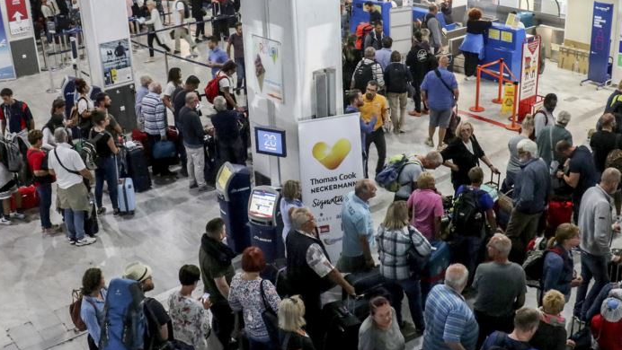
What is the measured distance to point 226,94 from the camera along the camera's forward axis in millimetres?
10429

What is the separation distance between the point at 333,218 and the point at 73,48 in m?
7.78

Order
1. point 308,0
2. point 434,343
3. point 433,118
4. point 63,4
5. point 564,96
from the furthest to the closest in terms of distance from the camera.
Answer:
point 63,4 > point 564,96 > point 433,118 > point 308,0 > point 434,343

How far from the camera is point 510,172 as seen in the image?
8.04 meters

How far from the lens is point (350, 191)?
8500 millimetres

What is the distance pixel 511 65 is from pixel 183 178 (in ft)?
21.9

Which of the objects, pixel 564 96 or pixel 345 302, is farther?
pixel 564 96

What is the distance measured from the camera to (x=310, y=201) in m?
8.40

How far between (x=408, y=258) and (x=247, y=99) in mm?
3574

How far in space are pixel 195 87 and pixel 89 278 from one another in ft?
15.7

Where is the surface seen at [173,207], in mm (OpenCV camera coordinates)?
(-1728, 412, 10050)

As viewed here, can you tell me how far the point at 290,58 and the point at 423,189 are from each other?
7.44ft

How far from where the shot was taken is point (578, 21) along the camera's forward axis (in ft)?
48.9

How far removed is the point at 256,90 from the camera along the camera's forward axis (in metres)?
8.97

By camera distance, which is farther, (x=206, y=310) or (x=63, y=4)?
(x=63, y=4)

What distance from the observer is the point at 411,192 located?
767 centimetres

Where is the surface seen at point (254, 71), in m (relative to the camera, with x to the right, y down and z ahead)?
(-0.63, -1.17, 8.87)

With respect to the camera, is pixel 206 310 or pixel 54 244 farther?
pixel 54 244

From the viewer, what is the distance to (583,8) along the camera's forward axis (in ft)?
48.2

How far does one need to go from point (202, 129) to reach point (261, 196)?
249 cm

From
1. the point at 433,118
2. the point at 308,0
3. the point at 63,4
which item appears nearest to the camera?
the point at 308,0

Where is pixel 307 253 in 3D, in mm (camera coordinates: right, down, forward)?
(-23, 623, 6251)

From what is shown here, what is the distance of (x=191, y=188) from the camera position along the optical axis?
10543mm
